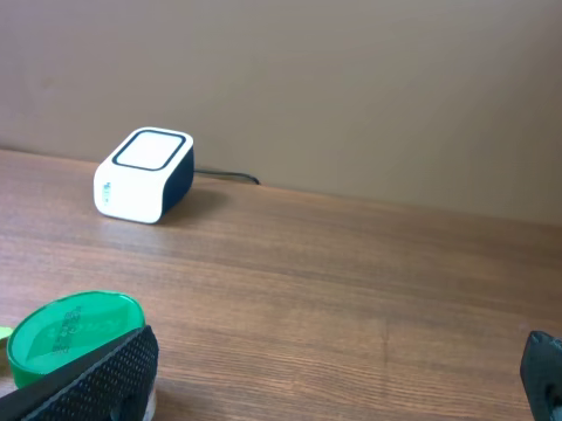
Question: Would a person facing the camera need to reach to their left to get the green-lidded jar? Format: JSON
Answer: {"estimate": "no"}

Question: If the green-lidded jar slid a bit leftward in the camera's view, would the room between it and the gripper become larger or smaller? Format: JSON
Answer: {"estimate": "larger"}

